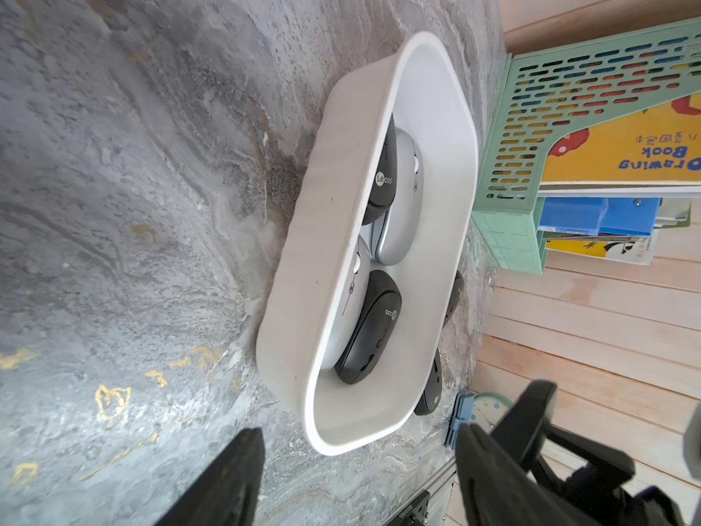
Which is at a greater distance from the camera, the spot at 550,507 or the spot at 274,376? the spot at 274,376
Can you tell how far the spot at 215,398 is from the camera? 176 millimetres
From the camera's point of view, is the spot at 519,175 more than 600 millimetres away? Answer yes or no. no
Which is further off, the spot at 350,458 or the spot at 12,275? the spot at 350,458
